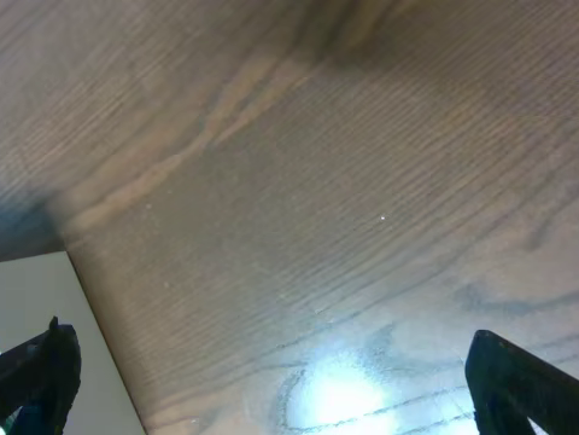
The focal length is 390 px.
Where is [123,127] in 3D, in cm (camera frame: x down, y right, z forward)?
(-7.6, -14.0, 32.2)

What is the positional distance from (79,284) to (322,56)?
0.28 metres

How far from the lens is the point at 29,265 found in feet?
0.99

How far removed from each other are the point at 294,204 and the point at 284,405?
155 millimetres

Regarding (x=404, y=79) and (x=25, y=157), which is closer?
(x=404, y=79)

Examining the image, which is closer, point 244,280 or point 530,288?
point 530,288

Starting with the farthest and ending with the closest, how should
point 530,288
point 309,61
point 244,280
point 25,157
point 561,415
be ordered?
point 25,157, point 244,280, point 309,61, point 530,288, point 561,415

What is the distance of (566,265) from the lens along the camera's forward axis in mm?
252

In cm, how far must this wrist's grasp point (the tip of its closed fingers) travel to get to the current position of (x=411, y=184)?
20.5

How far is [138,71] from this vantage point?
0.32 m

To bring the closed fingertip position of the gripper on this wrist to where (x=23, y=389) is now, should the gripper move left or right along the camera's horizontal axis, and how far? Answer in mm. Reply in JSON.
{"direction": "left", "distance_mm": 47}

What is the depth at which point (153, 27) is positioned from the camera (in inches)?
12.24

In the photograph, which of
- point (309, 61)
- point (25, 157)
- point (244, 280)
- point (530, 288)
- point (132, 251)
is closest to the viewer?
point (530, 288)

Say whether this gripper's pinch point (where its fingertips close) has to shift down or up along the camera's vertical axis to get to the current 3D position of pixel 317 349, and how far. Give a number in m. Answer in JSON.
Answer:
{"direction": "down", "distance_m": 0.064}

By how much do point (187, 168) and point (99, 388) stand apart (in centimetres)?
19.3

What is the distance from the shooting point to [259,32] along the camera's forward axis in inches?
11.43

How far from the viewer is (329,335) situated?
0.29 meters

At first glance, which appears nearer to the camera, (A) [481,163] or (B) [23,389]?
(B) [23,389]

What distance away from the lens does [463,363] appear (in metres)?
0.27

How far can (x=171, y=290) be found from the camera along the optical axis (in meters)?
0.32

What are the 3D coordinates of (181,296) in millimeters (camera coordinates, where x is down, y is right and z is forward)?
(65, -89, 318)

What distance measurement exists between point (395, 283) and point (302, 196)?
9.0 centimetres

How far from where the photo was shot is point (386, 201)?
276 mm

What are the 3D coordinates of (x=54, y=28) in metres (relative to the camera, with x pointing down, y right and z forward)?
(-0.167, -0.208, 0.334)

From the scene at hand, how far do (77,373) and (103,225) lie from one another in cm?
26.5

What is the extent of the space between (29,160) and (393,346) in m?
0.35

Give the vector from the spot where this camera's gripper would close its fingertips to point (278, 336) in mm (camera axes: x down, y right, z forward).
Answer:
(57, -5, 206)
